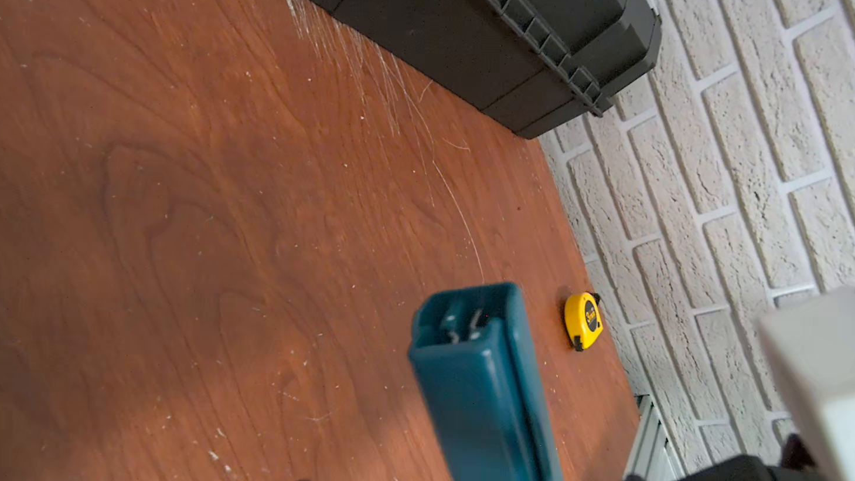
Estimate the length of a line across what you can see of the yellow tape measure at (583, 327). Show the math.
True span ≈ 6.0 cm
Edge pixels: (579, 294), (587, 348)
Span in pixels = √((587 - 579)² + (348 - 294)²) = 55 px
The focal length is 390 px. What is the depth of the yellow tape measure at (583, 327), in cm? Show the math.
Distance = focal length × true span / span in pixels = 390 × 6.0 / 55 = 42.5 cm
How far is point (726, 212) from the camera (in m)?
0.51
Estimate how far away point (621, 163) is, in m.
0.56
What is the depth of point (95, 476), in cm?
14.8
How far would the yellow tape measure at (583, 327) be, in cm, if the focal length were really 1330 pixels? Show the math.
Distance = focal length × true span / span in pixels = 1330 × 6.0 / 55 = 145.1 cm
